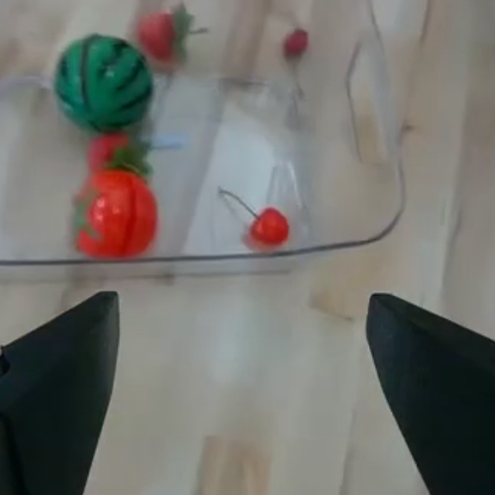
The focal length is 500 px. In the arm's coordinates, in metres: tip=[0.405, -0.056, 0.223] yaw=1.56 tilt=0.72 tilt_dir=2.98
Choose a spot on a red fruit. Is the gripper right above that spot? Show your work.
Red fruit: pixel (115, 215)
Spot straight below the gripper: (171, 379)
Offset right in the image ≈ -0.038 m
Offset up in the image ≈ 0.084 m
Image right, in the arm's axes = (cos(yaw), sin(yaw)) = (cos(1.56), sin(1.56)) = (0.011, 1.000)
Image up, in the arm's axes = (-sin(yaw), cos(yaw)) = (-1.000, 0.011)
Move = offset right · image right + offset up · image up = -0.038 · (0.011, 1.000) + 0.084 · (-1.000, 0.011) = (-0.084, -0.037) m
Goal = tip + move = (0.405, -0.056) + (-0.084, -0.037) = (0.321, -0.093) m
Length of the move = √((-0.084)² + (-0.037)²) = 0.092 m
Lined up (within 0.02 m)? 0.092 ≥ 0.02, so no
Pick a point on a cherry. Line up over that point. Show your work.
Cherry: pixel (272, 229)
Spot straight below the gripper: (171, 379)
Offset right in the image ≈ 0.060 m
Offset up in the image ≈ 0.092 m
Image right, in the arm's axes = (cos(yaw), sin(yaw)) = (cos(1.56), sin(1.56)) = (0.011, 1.000)
Image up, in the arm's axes = (-sin(yaw), cos(yaw)) = (-1.000, 0.011)
Move = offset right · image right + offset up · image up = 0.060 · (0.011, 1.000) + 0.092 · (-1.000, 0.011) = (-0.091, 0.061) m
Goal = tip + move = (0.405, -0.056) + (-0.091, 0.061) = (0.314, 0.005) m
Length of the move = √((-0.091)² + 0.061²) = 0.110 m
Lined up to begin with (within 0.02 m)? 0.110 ≥ 0.02, so no
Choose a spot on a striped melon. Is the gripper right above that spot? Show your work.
Striped melon: pixel (103, 83)
Spot straight below the gripper: (171, 379)
Offset right in the image ≈ -0.050 m
Offset up in the image ≈ 0.162 m
Image right, in the arm's axes = (cos(yaw), sin(yaw)) = (cos(1.56), sin(1.56)) = (0.011, 1.000)
Image up, in the arm's axes = (-sin(yaw), cos(yaw)) = (-1.000, 0.011)
Move = offset right · image right + offset up · image up = -0.050 · (0.011, 1.000) + 0.162 · (-1.000, 0.011) = (-0.163, -0.048) m
Goal = tip + move = (0.405, -0.056) + (-0.163, -0.048) = (0.242, -0.104) m
Length of the move = √((-0.163)² + (-0.048)²) = 0.170 m
Lined up (within 0.02 m)? 0.170 ≥ 0.02, so no
